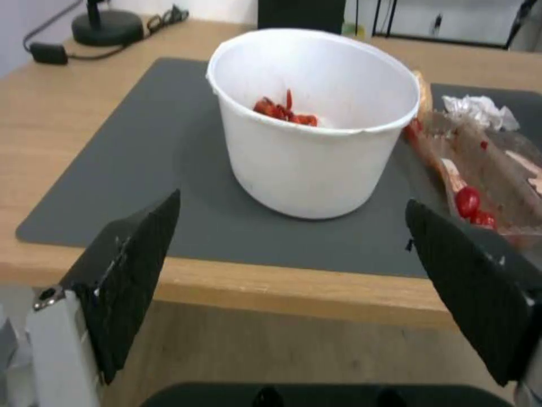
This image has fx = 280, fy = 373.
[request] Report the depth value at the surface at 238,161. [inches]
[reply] about 11.7 inches
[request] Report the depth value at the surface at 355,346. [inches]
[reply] about 40.8 inches
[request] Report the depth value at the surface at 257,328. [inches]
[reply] about 41.5 inches
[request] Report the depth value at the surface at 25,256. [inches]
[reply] about 9.8 inches
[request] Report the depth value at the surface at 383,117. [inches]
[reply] about 13.0 inches
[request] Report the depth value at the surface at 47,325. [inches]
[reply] about 2.5 inches
